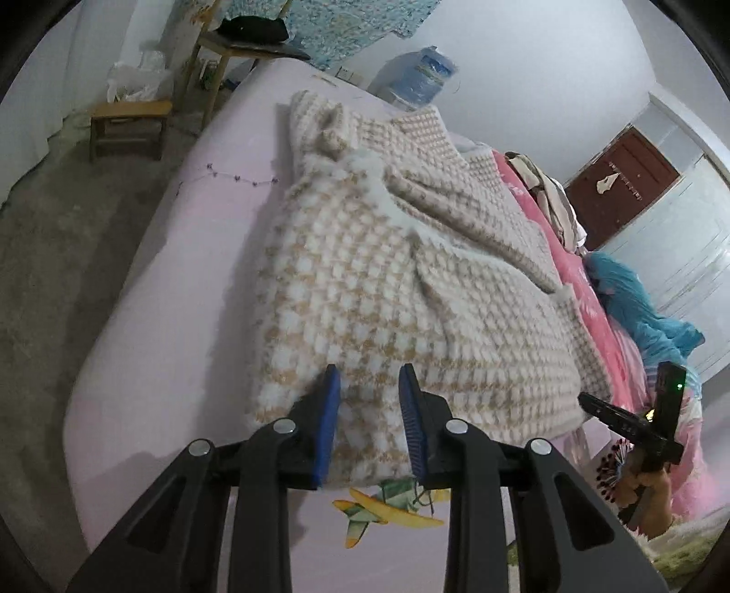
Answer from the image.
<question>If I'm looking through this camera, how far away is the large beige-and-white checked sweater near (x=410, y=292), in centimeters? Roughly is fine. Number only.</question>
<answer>18</answer>
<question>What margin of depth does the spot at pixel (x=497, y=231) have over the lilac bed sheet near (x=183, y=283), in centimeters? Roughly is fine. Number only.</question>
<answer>14</answer>
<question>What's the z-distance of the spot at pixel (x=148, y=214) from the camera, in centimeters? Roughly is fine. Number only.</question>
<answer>60</answer>
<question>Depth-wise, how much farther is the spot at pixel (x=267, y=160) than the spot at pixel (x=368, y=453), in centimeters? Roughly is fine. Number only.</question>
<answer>8</answer>
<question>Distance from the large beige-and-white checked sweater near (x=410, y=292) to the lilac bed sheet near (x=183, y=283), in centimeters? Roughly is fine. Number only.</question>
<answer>13</answer>
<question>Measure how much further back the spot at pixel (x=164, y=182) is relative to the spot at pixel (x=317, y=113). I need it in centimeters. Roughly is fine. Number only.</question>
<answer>45</answer>
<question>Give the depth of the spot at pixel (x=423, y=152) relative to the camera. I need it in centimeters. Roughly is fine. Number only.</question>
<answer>29</answer>
